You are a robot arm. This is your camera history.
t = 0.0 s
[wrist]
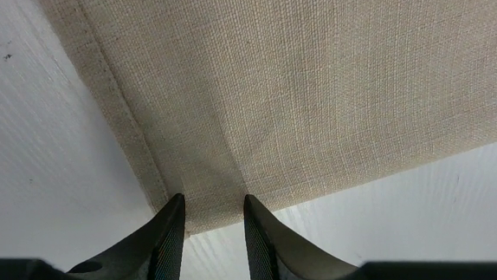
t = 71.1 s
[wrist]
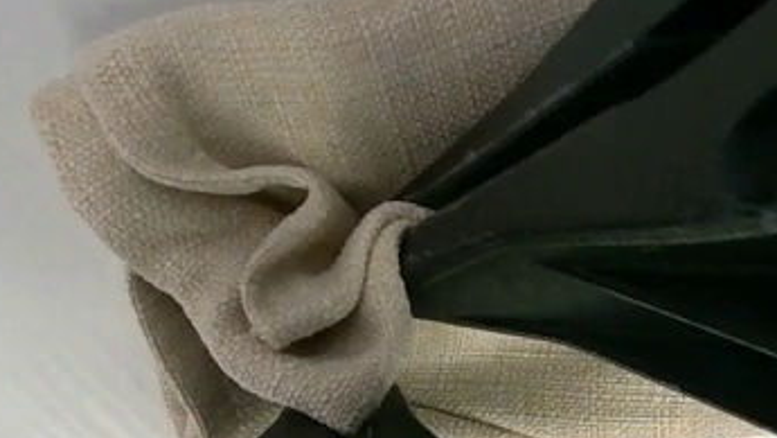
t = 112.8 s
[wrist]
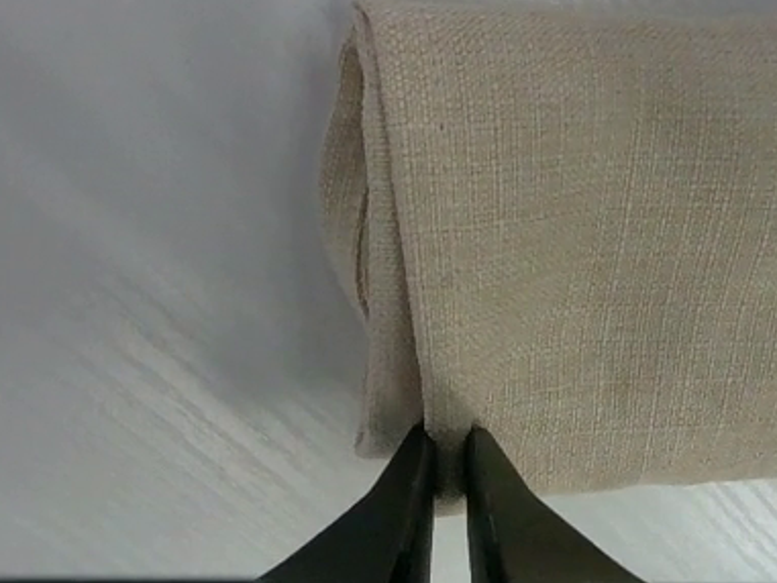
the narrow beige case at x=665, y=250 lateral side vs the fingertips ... Right.
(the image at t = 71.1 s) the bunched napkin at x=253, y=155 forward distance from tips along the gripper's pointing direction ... 1.1 cm.
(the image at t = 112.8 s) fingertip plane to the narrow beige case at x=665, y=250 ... 2.2 cm.
